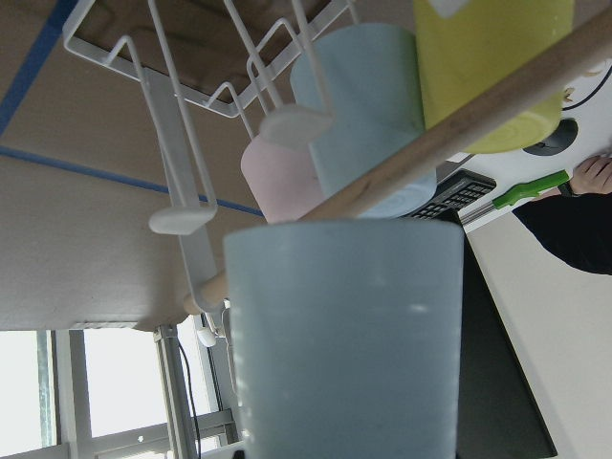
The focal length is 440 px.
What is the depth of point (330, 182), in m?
0.22
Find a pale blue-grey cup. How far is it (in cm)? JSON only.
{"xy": [347, 305], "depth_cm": 9.8}
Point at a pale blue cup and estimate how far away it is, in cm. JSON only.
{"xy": [368, 59], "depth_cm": 21.8}
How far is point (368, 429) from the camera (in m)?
0.10
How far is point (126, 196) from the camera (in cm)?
43.1
